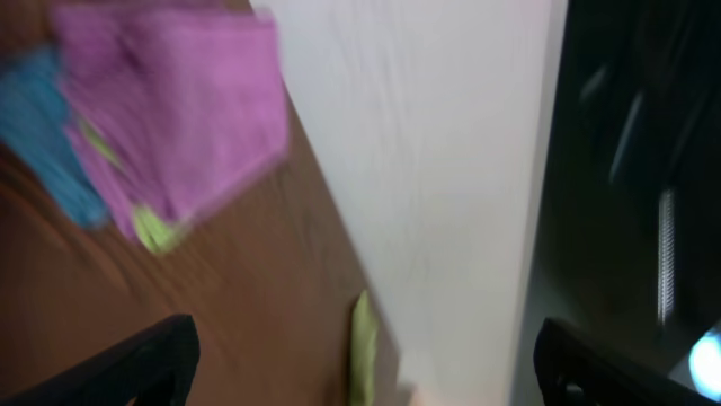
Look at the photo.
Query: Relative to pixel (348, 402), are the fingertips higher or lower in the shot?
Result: higher
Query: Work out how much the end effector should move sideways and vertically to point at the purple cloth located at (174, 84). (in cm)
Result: 10.8 left and 4.2 up
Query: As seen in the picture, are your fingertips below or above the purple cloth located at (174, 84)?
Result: below
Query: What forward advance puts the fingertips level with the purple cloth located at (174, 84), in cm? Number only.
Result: 14.7
